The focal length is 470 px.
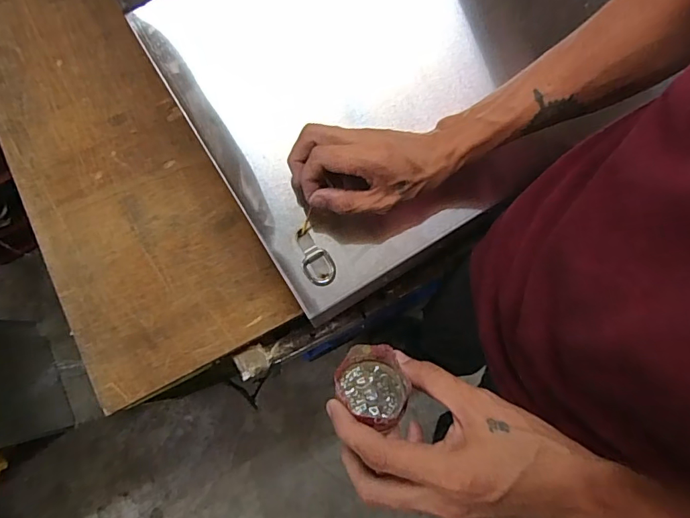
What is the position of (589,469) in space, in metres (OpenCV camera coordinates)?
(0.145, 0.126, 0.289)

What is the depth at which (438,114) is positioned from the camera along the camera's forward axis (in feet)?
1.598

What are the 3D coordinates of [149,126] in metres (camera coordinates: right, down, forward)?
(-0.280, -0.189, 0.648)

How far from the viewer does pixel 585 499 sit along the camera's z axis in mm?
288

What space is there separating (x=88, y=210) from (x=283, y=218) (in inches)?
12.62

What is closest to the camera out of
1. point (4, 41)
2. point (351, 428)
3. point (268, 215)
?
point (351, 428)

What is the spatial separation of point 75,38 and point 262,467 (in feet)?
3.649

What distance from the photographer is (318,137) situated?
413 mm

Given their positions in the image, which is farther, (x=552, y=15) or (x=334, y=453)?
(x=334, y=453)

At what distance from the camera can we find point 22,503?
1242 millimetres

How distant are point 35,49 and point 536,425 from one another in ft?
2.682

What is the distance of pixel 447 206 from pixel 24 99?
2.064 ft

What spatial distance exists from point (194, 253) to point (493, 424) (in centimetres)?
43.1

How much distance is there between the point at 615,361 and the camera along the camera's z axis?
333 mm

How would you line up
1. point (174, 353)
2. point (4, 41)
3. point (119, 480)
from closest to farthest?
point (174, 353) → point (4, 41) → point (119, 480)

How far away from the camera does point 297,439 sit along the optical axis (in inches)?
51.71

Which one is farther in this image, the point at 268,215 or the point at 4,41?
the point at 4,41

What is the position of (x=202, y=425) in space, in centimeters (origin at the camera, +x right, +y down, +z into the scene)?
(-41.0, 47.4, 131.0)

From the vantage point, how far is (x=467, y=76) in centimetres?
48.9

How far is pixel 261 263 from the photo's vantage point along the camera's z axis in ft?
1.982

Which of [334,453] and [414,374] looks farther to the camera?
[334,453]

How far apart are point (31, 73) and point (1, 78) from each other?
47 mm

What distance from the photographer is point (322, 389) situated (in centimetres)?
133.5
